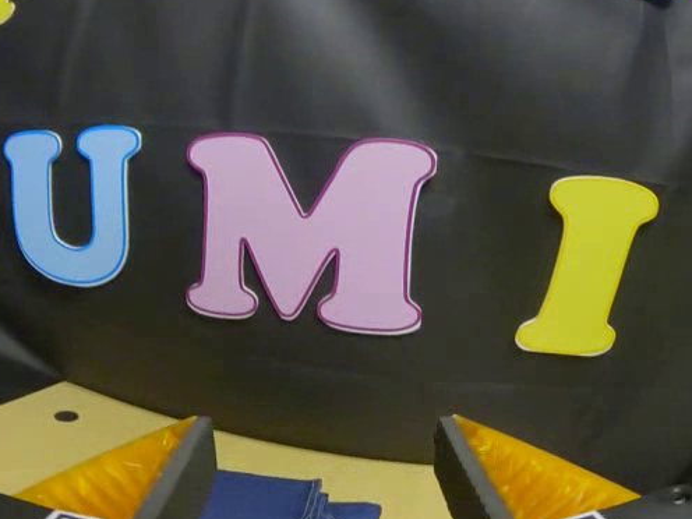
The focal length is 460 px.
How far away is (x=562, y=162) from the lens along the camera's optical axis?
1.849 feet

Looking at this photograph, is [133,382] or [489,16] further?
[133,382]

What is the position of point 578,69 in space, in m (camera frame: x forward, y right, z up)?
(0.532, 0.345, 0.303)

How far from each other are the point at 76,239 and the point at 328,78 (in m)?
0.56

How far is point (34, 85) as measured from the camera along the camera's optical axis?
2.215 ft

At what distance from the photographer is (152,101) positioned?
645 millimetres

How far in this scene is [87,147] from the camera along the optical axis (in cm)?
67.6

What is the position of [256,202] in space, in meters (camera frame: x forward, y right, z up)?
(0.647, -0.133, 0.094)

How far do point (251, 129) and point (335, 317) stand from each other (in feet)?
1.13

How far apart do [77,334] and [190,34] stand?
698mm

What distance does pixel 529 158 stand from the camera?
1.875ft

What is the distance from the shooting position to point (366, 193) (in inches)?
24.40

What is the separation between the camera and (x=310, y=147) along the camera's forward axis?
621 mm

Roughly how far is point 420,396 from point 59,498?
25.62 inches

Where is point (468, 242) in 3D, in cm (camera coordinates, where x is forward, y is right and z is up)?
(60.8, 17.1, 2.6)

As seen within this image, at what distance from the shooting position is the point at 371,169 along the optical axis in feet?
2.01

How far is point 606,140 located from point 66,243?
94.4 centimetres

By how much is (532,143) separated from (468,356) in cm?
36.2

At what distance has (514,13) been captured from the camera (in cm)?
53.1
